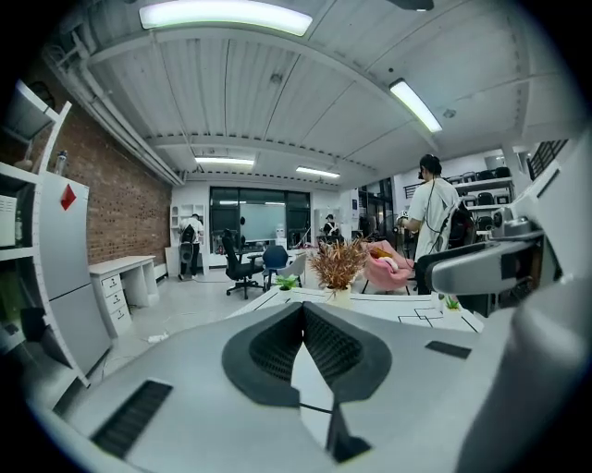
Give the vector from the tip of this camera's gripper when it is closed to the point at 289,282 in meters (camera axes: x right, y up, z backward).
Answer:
(-0.052, -0.138, -0.426)

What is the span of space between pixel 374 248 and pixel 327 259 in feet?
7.117

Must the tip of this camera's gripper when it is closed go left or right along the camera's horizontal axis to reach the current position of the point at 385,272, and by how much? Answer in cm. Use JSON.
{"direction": "right", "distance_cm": 122.4}

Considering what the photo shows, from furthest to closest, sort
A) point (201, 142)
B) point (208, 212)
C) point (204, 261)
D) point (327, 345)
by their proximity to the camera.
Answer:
1. point (208, 212)
2. point (204, 261)
3. point (201, 142)
4. point (327, 345)

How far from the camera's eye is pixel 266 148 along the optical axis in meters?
2.455

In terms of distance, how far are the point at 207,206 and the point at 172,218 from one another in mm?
1060

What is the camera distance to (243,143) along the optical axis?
2.262 m

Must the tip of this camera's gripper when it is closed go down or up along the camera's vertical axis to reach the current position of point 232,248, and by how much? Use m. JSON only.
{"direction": "down", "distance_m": 0.176}

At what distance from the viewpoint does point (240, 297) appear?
6.843 feet

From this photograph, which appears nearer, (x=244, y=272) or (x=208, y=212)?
(x=244, y=272)

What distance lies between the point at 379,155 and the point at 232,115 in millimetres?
3245

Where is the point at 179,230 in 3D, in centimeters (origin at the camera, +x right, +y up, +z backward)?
(-279.7, 9.0, -265.3)

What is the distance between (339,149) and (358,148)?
17.21 inches

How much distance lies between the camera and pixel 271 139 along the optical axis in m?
2.395

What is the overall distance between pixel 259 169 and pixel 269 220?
1708 mm

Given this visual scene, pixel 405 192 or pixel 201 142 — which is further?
pixel 405 192

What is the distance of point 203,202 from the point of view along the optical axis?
11.732 ft

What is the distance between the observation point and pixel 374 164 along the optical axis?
340.8 centimetres

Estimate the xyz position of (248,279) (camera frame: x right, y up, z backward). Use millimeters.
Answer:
(-929, -812, -2348)

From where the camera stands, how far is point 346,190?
204.06 inches

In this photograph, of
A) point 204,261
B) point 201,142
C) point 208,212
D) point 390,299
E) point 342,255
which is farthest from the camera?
point 208,212

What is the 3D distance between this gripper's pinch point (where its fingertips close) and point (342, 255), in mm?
294

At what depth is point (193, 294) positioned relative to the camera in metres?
2.036

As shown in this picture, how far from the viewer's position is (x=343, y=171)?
379.9cm

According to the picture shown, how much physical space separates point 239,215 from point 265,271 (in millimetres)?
2757

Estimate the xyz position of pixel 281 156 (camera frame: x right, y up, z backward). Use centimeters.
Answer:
(-45.0, 189.8, -311.5)

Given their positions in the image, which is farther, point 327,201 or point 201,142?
point 327,201
